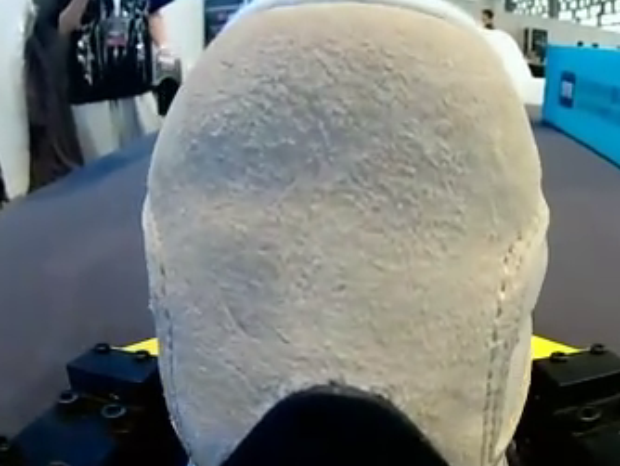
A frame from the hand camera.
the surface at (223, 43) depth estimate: 5.5 centimetres.
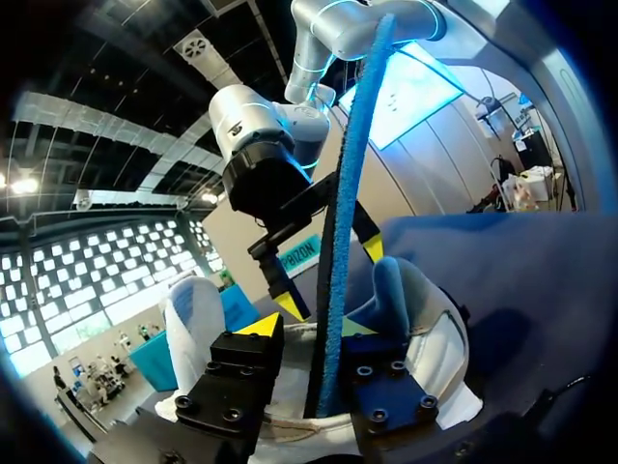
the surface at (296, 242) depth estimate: 232.6 centimetres.
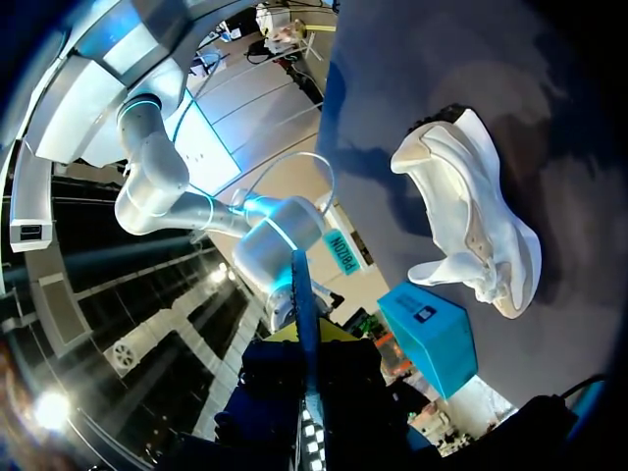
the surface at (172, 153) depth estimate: 31.1 centimetres.
